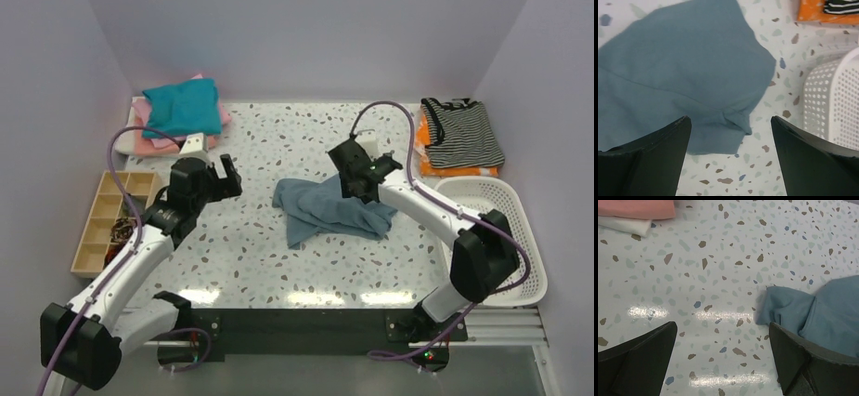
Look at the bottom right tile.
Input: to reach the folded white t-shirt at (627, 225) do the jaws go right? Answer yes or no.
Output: No
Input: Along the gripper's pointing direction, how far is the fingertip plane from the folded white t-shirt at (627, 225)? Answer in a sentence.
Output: Counting only the direction the gripper points, the folded white t-shirt at (627, 225) is ahead of the jaw tips by 0.221 m.
